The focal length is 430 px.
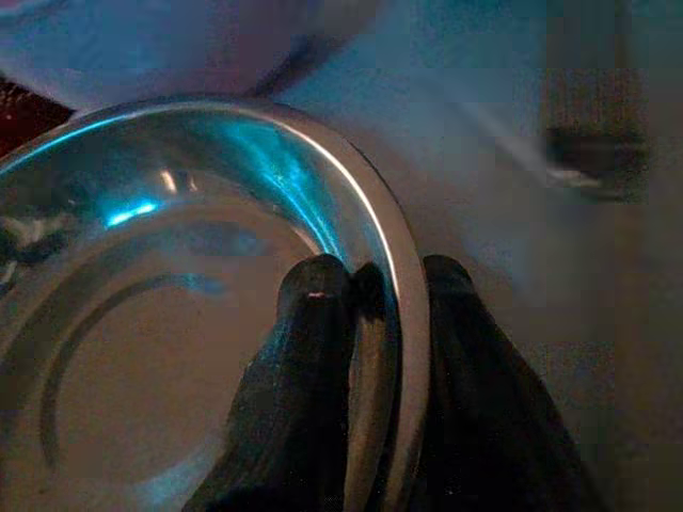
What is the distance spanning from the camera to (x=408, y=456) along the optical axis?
0.213 feet

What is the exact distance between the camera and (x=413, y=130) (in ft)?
0.414

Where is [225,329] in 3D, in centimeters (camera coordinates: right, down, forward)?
(-3.2, 2.2, 11.9)

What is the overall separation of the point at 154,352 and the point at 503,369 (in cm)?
9.7

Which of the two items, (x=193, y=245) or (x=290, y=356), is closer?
(x=290, y=356)

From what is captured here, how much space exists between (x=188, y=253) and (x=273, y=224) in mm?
29

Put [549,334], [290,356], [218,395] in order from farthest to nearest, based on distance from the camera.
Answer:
1. [218,395]
2. [549,334]
3. [290,356]

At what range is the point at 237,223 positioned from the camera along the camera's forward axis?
13.5 cm

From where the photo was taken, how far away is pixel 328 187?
10.3 cm

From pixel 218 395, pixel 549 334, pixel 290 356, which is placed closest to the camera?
pixel 290 356

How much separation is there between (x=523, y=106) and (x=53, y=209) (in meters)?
0.148

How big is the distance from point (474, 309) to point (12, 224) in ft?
0.484

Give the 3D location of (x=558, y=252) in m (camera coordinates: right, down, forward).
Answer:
(0.049, 0.001, 0.096)

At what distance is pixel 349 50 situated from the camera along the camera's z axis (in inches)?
6.08

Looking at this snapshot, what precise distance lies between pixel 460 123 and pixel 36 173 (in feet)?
0.429

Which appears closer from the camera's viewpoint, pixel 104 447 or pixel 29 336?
pixel 104 447

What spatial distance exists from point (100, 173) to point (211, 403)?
0.083 meters

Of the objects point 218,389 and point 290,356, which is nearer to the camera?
point 290,356

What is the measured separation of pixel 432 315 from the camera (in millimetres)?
74

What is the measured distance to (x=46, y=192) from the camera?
138mm

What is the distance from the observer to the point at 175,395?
11.2cm

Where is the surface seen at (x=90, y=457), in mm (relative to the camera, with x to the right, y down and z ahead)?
(-65, 54, 111)

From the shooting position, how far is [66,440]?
115mm
